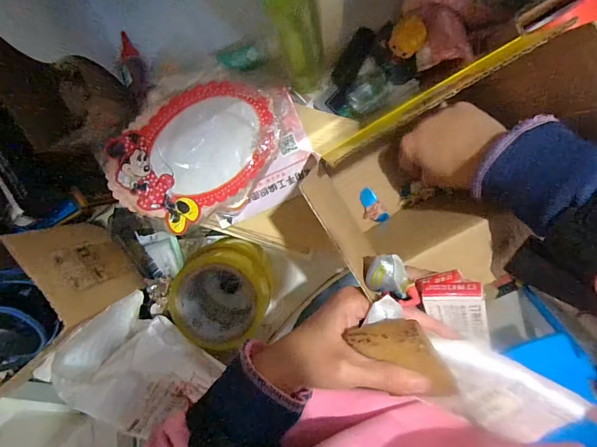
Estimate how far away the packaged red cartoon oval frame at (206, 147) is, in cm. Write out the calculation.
Edges: (112, 195), (298, 118)
Physical size ~ 21.2 cm
Size in the image = sqrt((298 - 112)**2 + (195 - 118)**2) = 201 px
Focal length ~ 370 px
Distance = focal length * physical size / size in the image = 370 * 21.2 / 201 = 39.0 cm
